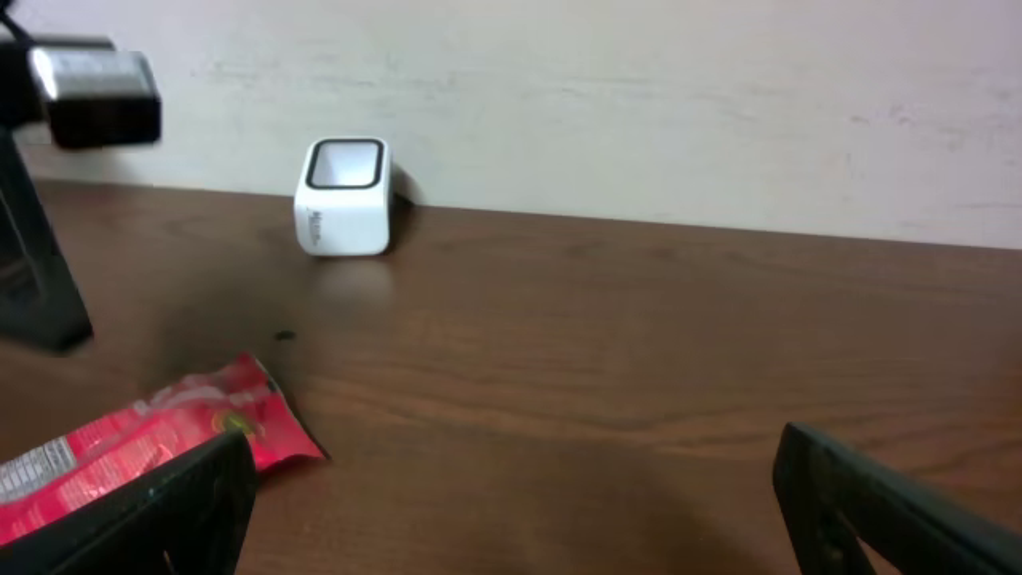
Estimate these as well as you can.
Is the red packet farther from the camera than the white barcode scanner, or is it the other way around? The white barcode scanner
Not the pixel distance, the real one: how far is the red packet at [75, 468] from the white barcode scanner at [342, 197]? 29.1 cm
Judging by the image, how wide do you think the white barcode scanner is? 8.8 cm
